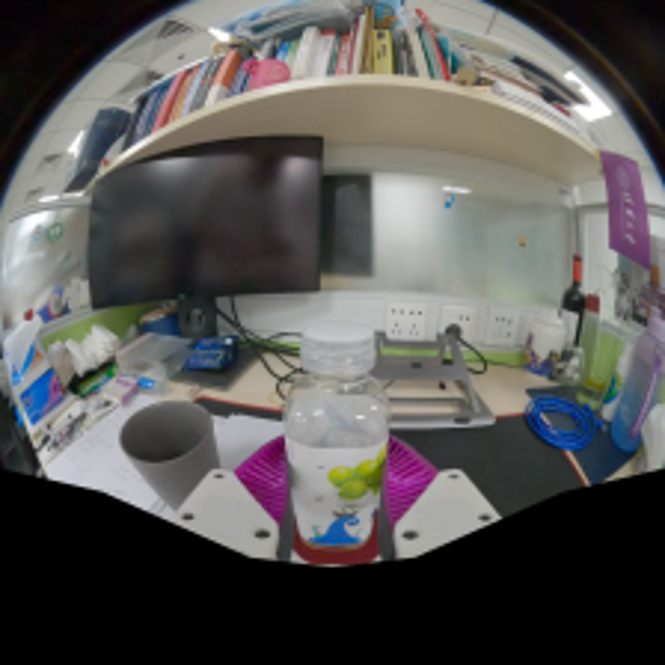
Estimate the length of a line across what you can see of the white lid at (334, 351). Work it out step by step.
Actual size ≈ 3.1 cm
Edge pixels: (301, 351), (375, 351)
Apparent size = 375 - 301 = 74 px
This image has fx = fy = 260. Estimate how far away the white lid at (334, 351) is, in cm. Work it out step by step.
Distance from the camera = focal length · actual size / apparent size = 260 · 3.1 / 74 = 10.9 cm
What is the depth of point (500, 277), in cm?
49.1
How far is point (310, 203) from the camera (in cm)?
43.8
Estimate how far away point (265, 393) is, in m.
0.42
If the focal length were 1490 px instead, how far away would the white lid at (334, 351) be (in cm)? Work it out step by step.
Distance from the camera = focal length · actual size / apparent size = 1490 · 3.1 / 74 = 62.4 cm
